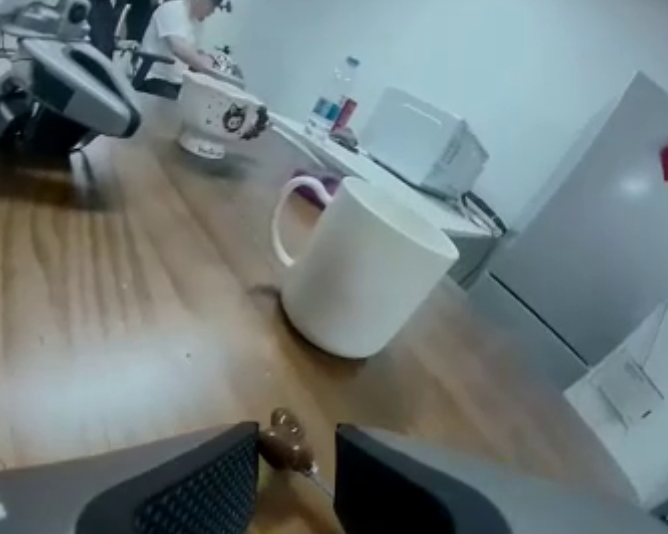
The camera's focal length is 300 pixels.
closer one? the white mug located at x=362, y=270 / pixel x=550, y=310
the white mug located at x=362, y=270
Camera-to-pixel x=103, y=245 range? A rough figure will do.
16cm
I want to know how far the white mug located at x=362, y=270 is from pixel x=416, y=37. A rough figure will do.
204cm
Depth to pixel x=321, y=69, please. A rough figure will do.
201cm
